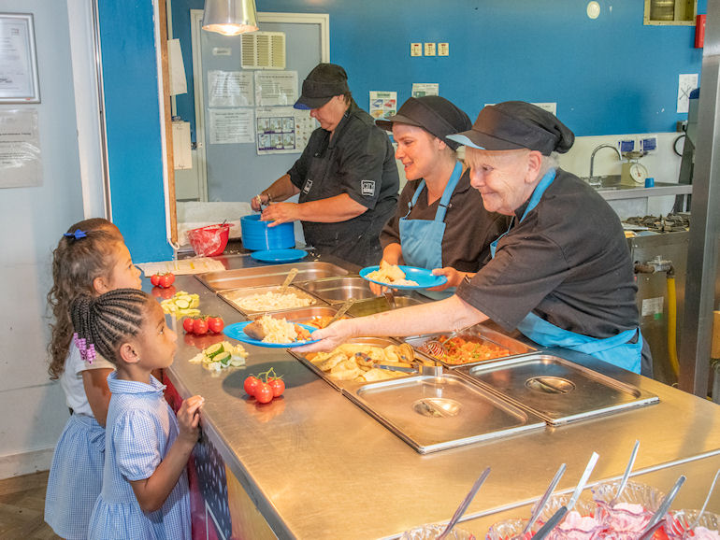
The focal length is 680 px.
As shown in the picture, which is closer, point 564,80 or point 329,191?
point 329,191

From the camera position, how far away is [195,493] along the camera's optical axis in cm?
212

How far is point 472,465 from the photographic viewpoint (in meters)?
1.50

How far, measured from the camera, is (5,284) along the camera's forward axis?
3.76 m

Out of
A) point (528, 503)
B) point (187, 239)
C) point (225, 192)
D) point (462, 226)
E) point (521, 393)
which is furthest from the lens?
point (225, 192)

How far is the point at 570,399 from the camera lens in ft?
6.15

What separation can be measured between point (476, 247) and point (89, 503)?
68.6 inches

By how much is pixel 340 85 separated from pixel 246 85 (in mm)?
2211

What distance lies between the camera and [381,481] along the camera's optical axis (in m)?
1.42

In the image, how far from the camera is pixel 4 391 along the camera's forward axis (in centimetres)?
385

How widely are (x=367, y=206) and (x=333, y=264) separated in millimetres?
568

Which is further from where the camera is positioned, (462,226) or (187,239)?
(187,239)

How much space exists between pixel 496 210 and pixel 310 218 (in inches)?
71.4

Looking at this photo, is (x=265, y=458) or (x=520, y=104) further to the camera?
(x=520, y=104)

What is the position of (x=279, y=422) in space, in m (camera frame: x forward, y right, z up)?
(1.74, -0.21, -0.39)

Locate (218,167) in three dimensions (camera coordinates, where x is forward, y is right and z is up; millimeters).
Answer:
(5965, -1245, 900)

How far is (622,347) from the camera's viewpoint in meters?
2.25

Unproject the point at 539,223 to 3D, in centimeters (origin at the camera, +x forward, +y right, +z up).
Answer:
(202, 53, 14)

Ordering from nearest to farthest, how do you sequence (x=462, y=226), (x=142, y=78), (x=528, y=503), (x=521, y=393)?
(x=528, y=503) < (x=521, y=393) < (x=462, y=226) < (x=142, y=78)

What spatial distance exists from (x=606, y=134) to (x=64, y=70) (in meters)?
5.53

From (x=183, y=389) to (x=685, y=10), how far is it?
730 cm

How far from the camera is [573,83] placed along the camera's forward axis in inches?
277

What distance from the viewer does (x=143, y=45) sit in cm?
337
